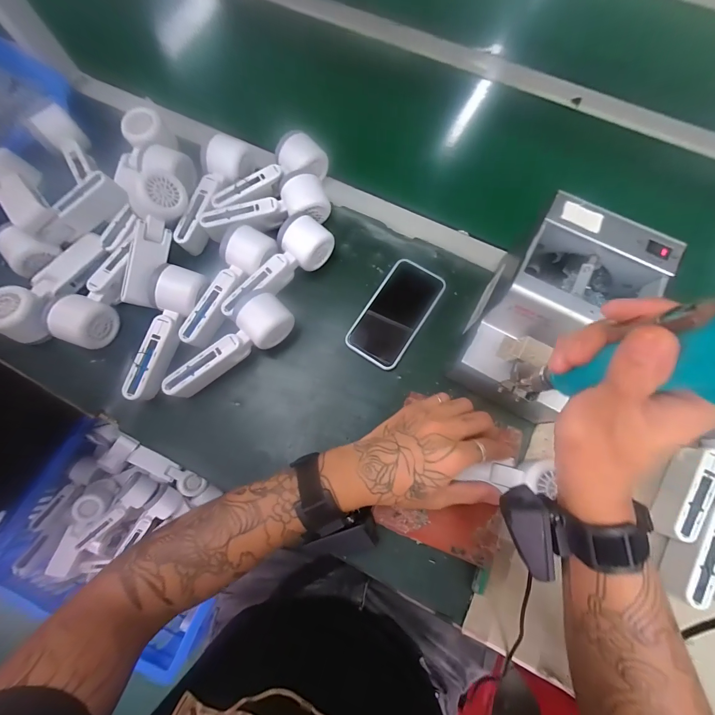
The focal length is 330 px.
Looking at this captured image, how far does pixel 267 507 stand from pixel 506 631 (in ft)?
0.927

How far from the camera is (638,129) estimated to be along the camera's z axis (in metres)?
0.499

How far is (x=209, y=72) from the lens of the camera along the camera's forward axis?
84.5cm

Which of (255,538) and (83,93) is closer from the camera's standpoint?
(255,538)

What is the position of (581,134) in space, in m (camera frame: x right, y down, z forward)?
(0.358, -0.356, 0.529)

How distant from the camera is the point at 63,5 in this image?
0.537 metres

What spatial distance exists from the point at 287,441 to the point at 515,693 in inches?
41.52

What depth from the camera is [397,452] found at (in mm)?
294

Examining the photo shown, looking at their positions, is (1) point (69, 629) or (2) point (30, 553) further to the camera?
(2) point (30, 553)

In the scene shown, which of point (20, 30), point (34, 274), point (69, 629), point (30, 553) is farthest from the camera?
point (30, 553)

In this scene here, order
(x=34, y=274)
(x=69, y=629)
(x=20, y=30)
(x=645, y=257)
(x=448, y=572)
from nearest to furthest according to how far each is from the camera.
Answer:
(x=69, y=629), (x=645, y=257), (x=448, y=572), (x=34, y=274), (x=20, y=30)

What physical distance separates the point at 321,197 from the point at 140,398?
0.331 metres

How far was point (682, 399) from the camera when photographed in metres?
0.183

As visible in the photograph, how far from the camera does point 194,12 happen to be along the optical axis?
0.768 metres

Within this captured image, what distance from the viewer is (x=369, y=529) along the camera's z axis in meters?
0.311

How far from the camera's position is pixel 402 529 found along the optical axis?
337 mm

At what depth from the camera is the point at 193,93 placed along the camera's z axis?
83.4 cm

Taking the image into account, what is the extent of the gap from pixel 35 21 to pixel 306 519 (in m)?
0.802

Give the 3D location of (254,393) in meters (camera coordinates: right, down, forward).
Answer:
(-0.128, 0.045, 0.412)

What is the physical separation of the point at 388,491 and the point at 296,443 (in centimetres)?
15.0

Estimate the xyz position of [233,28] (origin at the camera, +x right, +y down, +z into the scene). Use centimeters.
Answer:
(-31.7, -83.6, 84.4)

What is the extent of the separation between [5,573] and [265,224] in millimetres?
833

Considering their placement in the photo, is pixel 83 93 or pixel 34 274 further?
pixel 83 93
